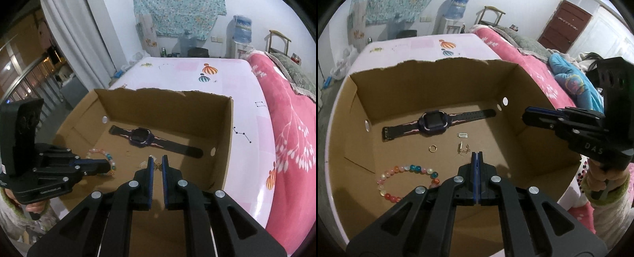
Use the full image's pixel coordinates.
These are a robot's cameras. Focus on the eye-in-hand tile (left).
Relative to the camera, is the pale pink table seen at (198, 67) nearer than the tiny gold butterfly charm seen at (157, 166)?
No.
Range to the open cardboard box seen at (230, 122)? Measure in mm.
About 121 mm.
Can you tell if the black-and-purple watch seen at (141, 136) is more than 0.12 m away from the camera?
Yes.
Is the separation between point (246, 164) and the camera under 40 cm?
Yes.
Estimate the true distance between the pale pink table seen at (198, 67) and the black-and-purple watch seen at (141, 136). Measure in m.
About 0.369 m.
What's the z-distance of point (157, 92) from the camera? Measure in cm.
About 18.8 cm.
